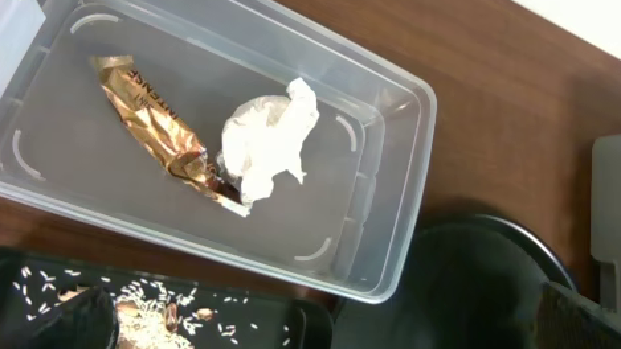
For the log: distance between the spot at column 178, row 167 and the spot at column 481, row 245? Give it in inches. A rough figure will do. 13
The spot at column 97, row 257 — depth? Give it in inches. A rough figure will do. 14
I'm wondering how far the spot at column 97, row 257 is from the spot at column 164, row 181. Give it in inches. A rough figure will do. 3
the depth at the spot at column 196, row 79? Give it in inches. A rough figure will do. 15
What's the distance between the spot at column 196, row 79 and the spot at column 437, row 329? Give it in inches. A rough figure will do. 14
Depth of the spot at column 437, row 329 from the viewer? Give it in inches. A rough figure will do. 18
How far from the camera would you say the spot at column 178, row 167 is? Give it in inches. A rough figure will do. 14
